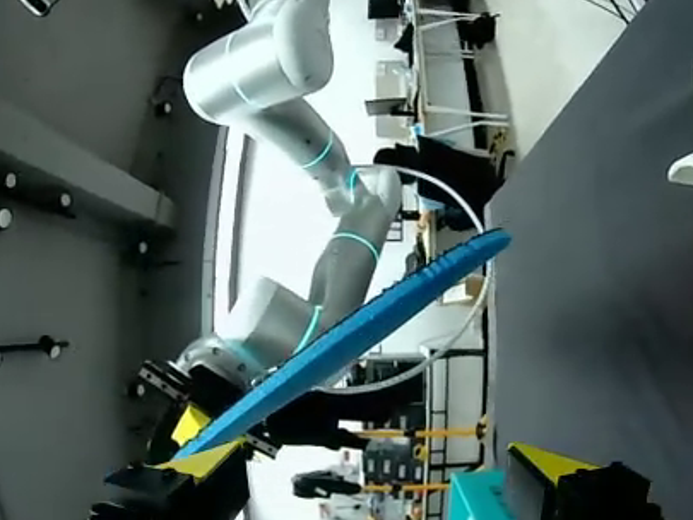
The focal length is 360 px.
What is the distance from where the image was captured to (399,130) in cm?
339.8

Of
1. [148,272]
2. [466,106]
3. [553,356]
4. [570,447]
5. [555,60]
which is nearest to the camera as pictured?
[570,447]

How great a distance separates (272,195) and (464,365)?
247.5 cm

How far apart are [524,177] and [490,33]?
3135 millimetres

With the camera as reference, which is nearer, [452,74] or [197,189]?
[197,189]

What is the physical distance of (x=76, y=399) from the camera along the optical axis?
2.012 metres

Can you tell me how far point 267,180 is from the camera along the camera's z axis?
357.3 cm

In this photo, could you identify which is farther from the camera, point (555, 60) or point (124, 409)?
point (124, 409)

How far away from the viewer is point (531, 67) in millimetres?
2097

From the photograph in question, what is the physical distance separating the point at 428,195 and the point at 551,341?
5.819 ft

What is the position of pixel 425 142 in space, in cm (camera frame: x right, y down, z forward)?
(50.7, -79.5, 229.2)

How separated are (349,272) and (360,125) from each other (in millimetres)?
3338

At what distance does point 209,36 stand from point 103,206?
2531 mm

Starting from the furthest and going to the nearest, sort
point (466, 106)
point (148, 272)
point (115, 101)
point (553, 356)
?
point (466, 106) → point (148, 272) → point (115, 101) → point (553, 356)

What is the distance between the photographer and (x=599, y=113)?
386 mm

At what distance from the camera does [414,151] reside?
88.26 inches

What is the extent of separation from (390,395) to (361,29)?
159.41 inches

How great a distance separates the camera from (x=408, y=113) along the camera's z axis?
3140 millimetres

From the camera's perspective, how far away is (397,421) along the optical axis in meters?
2.611

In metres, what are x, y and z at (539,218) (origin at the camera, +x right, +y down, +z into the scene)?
(0.370, -0.092, 0.627)

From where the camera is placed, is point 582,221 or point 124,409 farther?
point 124,409

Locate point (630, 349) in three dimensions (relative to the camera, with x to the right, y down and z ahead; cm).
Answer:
(33.9, 9.5, 32.4)

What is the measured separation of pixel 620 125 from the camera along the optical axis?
0.340 meters
